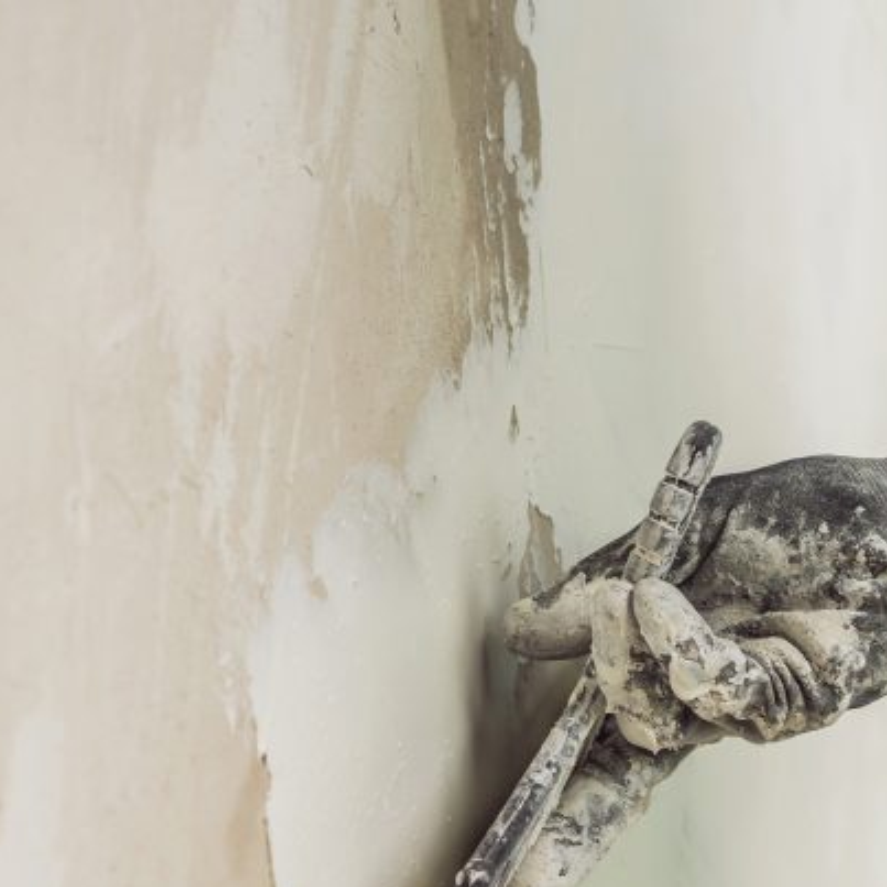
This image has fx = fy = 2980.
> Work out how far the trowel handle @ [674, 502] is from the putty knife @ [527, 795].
10.3 centimeters.
